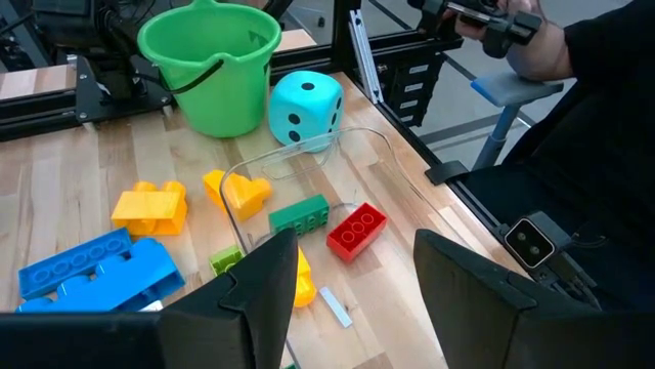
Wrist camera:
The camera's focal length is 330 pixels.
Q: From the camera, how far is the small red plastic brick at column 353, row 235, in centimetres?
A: approximately 34.9 centimetres
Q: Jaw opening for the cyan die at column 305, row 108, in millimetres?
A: approximately 99 millimetres
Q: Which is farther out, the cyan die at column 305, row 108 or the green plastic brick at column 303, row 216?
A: the cyan die
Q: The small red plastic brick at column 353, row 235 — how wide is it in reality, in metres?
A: approximately 0.036 metres
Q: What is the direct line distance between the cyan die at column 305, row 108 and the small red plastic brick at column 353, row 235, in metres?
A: approximately 0.167 metres
